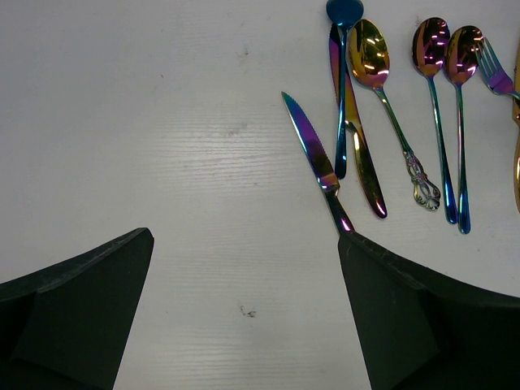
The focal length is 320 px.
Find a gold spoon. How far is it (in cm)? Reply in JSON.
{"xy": [367, 46], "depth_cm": 31.0}
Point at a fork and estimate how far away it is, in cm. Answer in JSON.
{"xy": [496, 76], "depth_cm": 32.4}
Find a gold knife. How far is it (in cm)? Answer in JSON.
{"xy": [517, 153], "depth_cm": 31.8}
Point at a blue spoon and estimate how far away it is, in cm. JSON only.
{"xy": [344, 12], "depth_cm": 33.3}
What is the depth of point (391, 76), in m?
0.334
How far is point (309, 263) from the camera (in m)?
0.315
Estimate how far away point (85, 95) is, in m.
0.348
